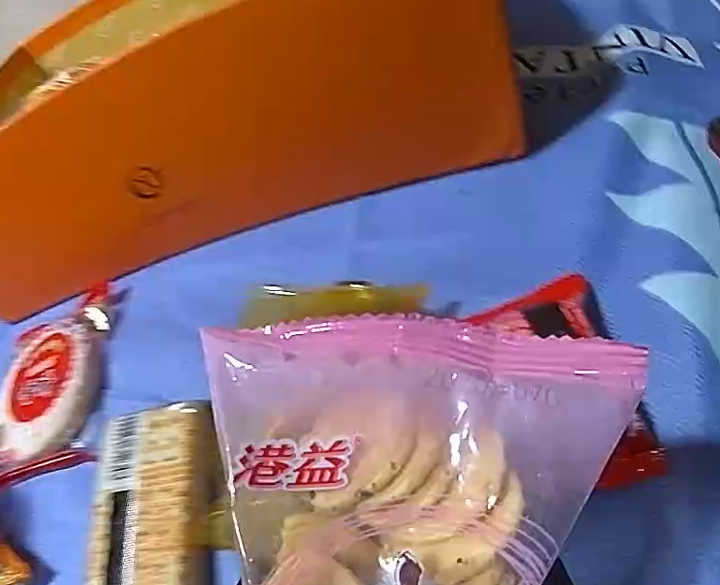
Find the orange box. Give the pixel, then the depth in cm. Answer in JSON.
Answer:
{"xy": [256, 134], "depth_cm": 24.9}

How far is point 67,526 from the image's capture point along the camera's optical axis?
8.60 inches

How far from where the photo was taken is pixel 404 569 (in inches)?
3.28

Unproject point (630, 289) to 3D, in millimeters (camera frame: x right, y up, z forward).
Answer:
(98, 4, 196)

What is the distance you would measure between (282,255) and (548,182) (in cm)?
12.6

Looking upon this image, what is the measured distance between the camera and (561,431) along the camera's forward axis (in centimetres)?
9.0

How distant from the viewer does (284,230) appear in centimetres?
28.3

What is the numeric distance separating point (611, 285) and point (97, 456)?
227 millimetres

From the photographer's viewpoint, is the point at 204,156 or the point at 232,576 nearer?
the point at 232,576

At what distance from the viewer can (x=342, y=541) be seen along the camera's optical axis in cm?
8.8

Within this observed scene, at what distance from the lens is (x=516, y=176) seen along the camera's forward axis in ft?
0.840

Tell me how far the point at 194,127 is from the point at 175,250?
0.080 metres

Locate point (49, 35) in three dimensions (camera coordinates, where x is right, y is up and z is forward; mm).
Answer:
(-249, 222, 387)

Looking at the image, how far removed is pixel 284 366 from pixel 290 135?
0.173 m

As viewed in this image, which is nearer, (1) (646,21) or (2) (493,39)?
(2) (493,39)

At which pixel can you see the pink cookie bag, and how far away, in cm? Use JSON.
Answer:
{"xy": [405, 536], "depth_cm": 8.6}

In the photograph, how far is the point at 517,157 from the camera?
0.872ft

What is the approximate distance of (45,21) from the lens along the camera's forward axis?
0.494m

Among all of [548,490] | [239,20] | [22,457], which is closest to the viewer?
[548,490]
